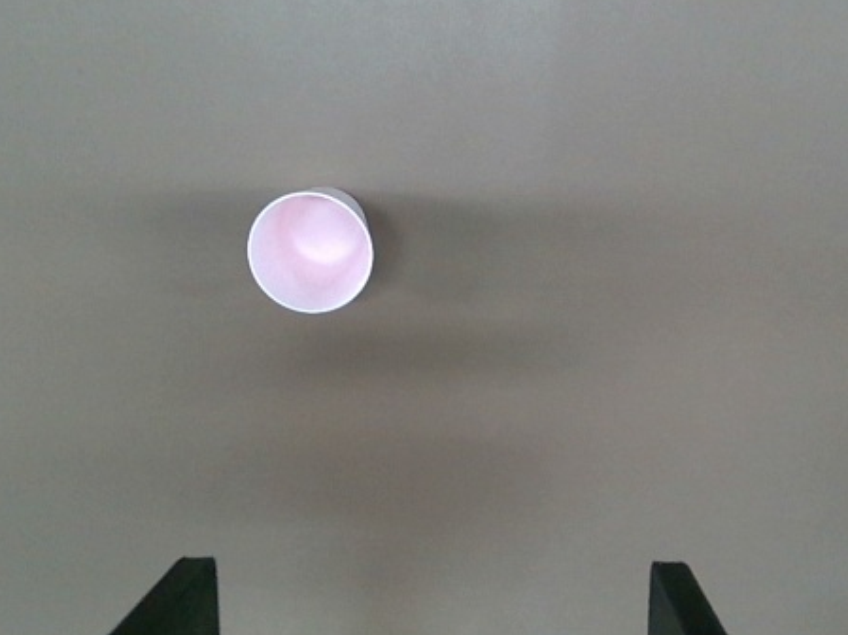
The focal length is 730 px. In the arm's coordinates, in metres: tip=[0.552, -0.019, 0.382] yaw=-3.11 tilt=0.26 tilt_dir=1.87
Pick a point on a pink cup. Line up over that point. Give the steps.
Pink cup: pixel (308, 244)
Where the gripper would land: (428, 209)
Error right in the image ~ -0.086 m
Error up in the image ~ -0.020 m
Image right, in the arm's axes = (cos(yaw), sin(yaw)) = (cos(-3.11), sin(-3.11)) = (-1.000, -0.032)
Image up, in the arm's axes = (-sin(yaw), cos(yaw)) = (0.032, -1.000)
Move = error right * image right + error up * image up = -0.086 * (-1.000, -0.032) + (-0.020) * (0.032, -1.000) = (0.085, 0.023) m
Goal = tip + move = (0.552, -0.019) + (0.085, 0.023) = (0.637, 0.004) m
Length of the move = sqrt(0.085**2 + 0.023**2) = 0.088 m
Lined up to begin with (within 0.02 m)? 0.088 >= 0.02, so no
